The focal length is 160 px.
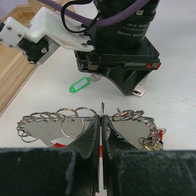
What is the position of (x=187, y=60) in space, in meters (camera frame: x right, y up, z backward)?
(0.168, 0.071, -0.293)

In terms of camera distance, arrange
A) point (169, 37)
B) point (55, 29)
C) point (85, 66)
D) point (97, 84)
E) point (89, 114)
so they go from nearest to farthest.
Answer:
point (55, 29) → point (85, 66) → point (89, 114) → point (97, 84) → point (169, 37)

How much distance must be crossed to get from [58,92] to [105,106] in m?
0.11

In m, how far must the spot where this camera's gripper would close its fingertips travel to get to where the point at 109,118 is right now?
0.02

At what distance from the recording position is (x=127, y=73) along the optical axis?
8.89 inches

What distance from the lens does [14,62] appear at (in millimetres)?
356

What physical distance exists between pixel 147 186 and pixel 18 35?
15.9 centimetres

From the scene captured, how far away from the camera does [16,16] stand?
0.57m

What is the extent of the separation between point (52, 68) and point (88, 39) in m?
0.24

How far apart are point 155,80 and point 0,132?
31.4cm

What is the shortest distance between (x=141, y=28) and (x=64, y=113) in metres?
0.20

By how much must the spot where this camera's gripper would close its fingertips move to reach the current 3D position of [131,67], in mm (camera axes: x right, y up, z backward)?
(37, 55, -39)

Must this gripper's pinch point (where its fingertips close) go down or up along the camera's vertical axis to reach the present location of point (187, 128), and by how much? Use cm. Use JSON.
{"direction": "down", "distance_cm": 2.5}

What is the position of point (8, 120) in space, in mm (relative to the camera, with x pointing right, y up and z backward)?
(-185, -47, -332)

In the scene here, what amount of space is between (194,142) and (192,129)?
19 mm

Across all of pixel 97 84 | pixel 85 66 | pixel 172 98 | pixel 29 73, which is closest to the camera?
pixel 85 66

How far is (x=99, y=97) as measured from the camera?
301mm

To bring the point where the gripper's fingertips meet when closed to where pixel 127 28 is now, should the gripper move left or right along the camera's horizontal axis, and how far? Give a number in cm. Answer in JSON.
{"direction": "right", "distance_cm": 2.6}

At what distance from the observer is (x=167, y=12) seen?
0.40 metres

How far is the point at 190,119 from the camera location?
22.8 centimetres

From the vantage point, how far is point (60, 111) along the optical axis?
0.31 metres

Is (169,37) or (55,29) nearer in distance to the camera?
(55,29)

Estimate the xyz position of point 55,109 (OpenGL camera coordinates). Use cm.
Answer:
(-8.3, -2.3, -31.4)

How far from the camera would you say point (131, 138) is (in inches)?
6.55

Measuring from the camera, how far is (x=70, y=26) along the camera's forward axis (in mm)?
168

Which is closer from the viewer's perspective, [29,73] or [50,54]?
[50,54]

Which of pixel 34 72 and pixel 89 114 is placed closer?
pixel 89 114
